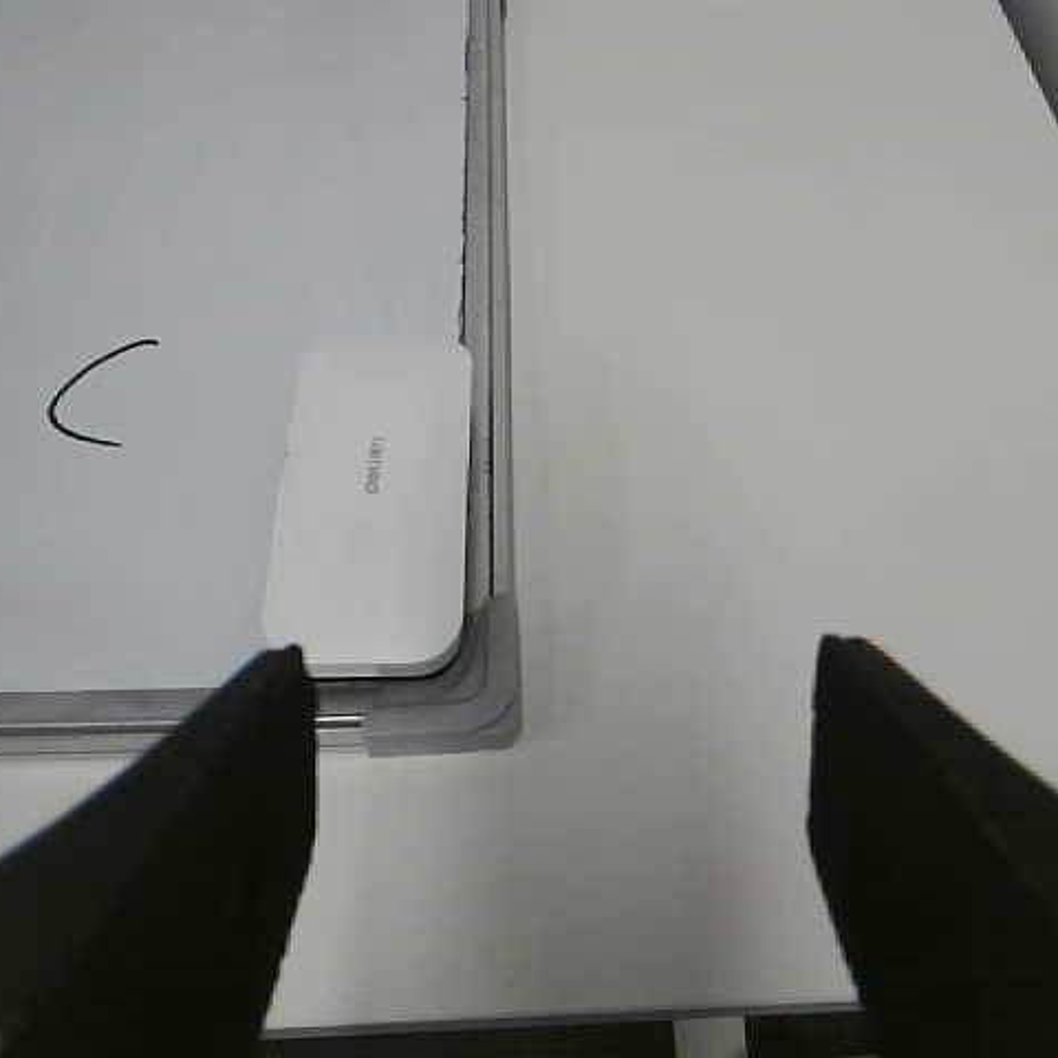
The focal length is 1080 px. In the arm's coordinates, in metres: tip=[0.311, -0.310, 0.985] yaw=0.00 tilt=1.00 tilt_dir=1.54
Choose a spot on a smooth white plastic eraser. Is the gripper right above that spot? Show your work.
Smooth white plastic eraser: pixel (375, 503)
Where the gripper would land: (512, 1000)
Gap right in the image: about -0.047 m
Gap up in the image: about 0.144 m
Image right, in the arm's axes = (cos(yaw), sin(yaw)) = (cos(0.00), sin(0.00)) = (1.000, 0.000)
Image up, in the arm's axes = (-sin(yaw), cos(yaw)) = (0.000, 1.000)
Move = gap right * image right + gap up * image up = -0.047 * (1.000, 0.000) + 0.144 * (0.000, 1.000) = (-0.047, 0.144) m
Target = tip + move = (0.311, -0.310) + (-0.047, 0.144) = (0.264, -0.166) m
Distance to move = sqrt((-0.047)^2 + 0.144^2) = 0.151 m
Lined up (within 0.02 m)? 0.151 >= 0.02, so no
